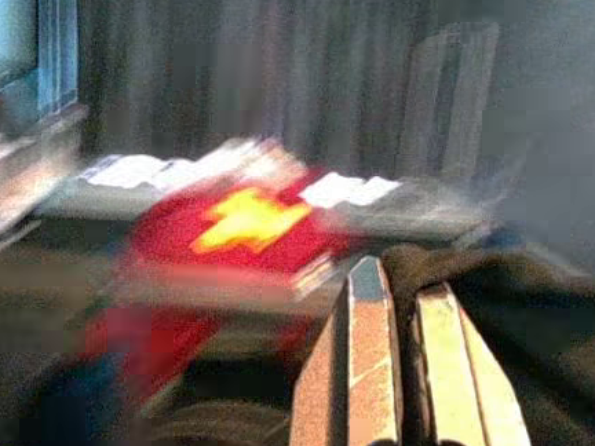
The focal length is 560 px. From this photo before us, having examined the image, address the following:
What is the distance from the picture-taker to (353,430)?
0.226 ft

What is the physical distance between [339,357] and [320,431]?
11 mm

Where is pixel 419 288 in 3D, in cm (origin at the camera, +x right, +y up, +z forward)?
(2.0, -1.1, 9.3)

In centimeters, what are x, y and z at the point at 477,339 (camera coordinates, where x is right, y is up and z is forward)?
(2.7, -1.7, 8.3)

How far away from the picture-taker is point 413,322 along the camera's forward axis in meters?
0.085

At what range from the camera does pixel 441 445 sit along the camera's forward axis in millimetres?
68

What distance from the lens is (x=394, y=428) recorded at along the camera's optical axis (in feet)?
0.222

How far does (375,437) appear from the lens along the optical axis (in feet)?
0.221

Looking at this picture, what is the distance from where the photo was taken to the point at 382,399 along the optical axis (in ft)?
0.234

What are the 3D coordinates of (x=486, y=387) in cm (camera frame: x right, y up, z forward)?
(2.6, -2.2, 7.5)

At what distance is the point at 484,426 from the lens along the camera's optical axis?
7.0 cm

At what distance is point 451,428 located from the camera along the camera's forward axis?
0.226 ft

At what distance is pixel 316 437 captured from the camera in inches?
2.82
